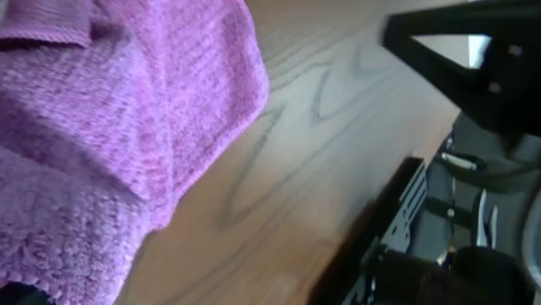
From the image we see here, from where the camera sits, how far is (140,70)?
0.180 meters

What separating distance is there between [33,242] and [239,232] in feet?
0.773

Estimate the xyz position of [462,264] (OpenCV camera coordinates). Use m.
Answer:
(0.182, 0.106, 0.418)

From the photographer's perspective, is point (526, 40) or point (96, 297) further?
point (526, 40)

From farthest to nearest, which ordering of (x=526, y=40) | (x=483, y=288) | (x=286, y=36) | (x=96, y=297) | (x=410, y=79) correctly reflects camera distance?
(x=410, y=79)
(x=483, y=288)
(x=286, y=36)
(x=526, y=40)
(x=96, y=297)

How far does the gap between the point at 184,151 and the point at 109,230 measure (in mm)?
156

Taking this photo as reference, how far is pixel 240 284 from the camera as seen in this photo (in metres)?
0.331

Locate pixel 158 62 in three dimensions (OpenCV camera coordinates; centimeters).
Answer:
(-6.2, -4.9, 22.8)

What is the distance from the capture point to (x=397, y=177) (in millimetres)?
585

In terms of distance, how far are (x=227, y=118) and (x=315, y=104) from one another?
126 millimetres

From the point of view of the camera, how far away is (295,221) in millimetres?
386

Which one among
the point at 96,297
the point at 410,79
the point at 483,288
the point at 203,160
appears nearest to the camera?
the point at 96,297

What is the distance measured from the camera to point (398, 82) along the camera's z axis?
55.7 cm

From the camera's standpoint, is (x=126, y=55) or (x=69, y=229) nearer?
(x=69, y=229)

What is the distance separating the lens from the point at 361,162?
48.8 centimetres

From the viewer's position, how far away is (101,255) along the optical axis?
10.1 cm

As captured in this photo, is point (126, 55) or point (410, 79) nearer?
point (126, 55)

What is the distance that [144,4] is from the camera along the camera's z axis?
210 millimetres

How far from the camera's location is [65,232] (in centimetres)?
9.8

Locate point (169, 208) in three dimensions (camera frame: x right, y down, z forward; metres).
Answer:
(-0.058, 0.031, 0.237)

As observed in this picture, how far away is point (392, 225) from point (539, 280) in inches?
6.28

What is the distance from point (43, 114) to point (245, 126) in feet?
0.596

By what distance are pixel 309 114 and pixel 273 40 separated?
8.5cm
